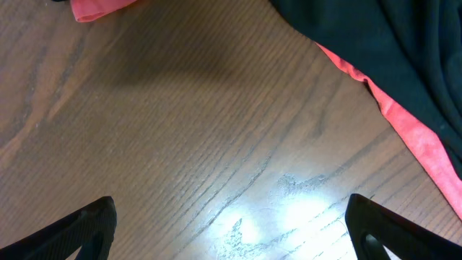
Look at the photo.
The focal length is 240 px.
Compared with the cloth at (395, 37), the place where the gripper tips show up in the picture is lower.
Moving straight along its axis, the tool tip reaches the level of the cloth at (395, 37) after 12.3 centimetres.
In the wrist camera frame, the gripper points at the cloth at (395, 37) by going up.
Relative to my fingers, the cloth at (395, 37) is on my right.
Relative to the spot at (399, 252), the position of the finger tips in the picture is higher.
